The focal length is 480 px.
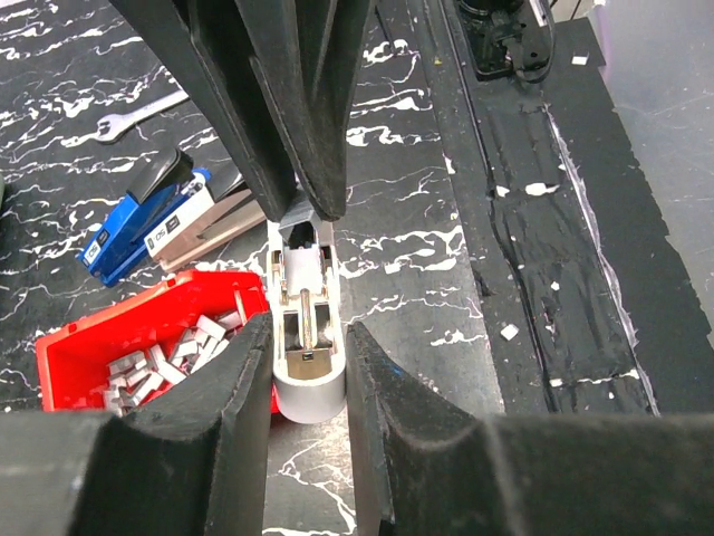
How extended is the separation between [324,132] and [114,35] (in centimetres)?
61.6

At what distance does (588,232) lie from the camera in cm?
41.5

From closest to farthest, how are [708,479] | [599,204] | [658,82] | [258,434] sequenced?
1. [708,479]
2. [258,434]
3. [599,204]
4. [658,82]

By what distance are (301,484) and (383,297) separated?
0.537 feet

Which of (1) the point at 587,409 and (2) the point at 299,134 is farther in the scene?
(1) the point at 587,409

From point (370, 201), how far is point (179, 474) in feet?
1.372

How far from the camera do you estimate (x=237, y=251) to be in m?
0.456

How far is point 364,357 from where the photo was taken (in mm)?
108

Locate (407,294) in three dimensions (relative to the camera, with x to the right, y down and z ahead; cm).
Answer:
(4.2, 2.2, 41.6)

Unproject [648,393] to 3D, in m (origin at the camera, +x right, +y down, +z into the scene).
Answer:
(0.209, 0.090, 0.361)

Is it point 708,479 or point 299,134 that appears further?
point 299,134

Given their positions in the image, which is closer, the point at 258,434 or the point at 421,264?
the point at 258,434

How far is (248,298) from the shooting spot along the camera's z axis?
39.2cm

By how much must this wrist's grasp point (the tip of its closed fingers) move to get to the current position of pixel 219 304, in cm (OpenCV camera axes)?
(-10.6, 1.3, 26.4)

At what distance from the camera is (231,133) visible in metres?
0.136

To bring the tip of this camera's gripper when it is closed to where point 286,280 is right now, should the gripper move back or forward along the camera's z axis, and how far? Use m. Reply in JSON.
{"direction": "forward", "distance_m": 0.032}

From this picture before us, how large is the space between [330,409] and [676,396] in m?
0.325

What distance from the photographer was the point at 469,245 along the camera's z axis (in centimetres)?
43.5

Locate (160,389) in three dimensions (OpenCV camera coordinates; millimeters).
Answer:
(-174, 107, 411)

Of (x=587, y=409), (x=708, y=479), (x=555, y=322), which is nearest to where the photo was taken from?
(x=708, y=479)

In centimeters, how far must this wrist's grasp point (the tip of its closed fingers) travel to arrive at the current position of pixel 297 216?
3.9

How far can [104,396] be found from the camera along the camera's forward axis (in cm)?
40.4

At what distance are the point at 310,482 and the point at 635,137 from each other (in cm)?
40.2

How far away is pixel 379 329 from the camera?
40.8 cm

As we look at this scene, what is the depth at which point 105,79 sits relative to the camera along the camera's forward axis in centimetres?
57.7

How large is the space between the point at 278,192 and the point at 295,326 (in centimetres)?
4.4

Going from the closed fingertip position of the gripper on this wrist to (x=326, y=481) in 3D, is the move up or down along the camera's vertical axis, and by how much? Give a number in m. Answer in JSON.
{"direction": "down", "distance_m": 0.146}
